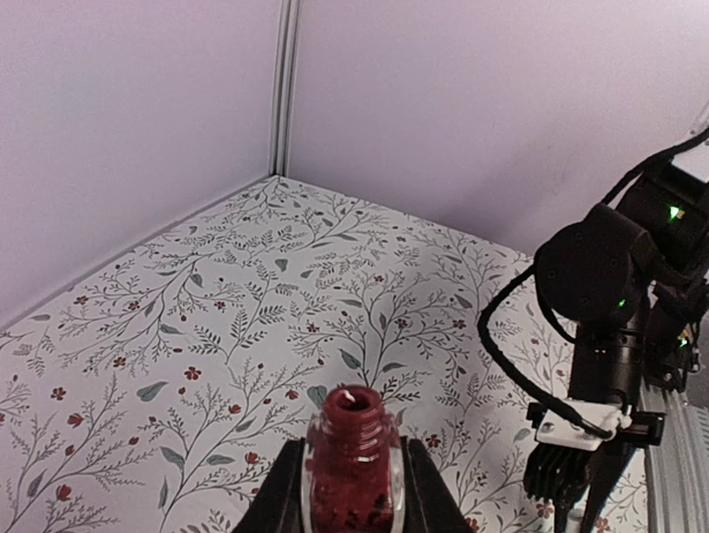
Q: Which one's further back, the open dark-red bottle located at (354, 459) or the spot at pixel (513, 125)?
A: the spot at pixel (513, 125)
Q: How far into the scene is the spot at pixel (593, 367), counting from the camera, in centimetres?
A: 23.2 centimetres
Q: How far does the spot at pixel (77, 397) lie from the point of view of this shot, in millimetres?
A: 296 millimetres
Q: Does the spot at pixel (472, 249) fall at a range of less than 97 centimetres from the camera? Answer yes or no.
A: yes
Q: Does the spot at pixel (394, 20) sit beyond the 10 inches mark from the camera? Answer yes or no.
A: yes
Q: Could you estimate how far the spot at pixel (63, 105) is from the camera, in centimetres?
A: 35.1 centimetres
